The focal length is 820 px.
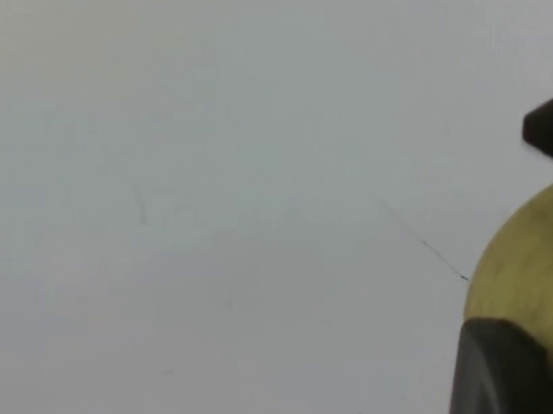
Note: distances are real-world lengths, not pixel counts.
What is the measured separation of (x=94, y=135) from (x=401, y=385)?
0.959ft

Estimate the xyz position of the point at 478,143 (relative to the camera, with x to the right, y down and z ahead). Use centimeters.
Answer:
(15.4, -4.9, 64.1)

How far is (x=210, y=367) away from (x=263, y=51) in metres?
0.223

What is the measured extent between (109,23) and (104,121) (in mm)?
66

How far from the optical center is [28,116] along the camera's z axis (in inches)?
20.56

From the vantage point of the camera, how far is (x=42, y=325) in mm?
521

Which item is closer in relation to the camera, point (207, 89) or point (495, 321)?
point (495, 321)

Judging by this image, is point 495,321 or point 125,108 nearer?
point 495,321

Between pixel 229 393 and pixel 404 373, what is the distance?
13.8 centimetres

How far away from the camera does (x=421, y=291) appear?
628mm

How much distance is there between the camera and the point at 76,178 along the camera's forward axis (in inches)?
20.85

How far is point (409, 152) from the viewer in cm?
61.9

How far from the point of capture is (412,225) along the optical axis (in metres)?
0.623

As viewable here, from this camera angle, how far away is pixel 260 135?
0.575 m

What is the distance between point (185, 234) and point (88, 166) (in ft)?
0.266

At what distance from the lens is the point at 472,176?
2.102 ft

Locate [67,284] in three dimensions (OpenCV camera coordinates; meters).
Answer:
(-0.135, 0.050, 0.526)

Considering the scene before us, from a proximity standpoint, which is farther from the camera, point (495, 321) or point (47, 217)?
point (47, 217)

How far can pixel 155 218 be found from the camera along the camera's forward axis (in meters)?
0.549

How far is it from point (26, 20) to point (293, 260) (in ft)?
0.807

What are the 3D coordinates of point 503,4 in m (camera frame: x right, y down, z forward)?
(0.175, -0.157, 0.643)
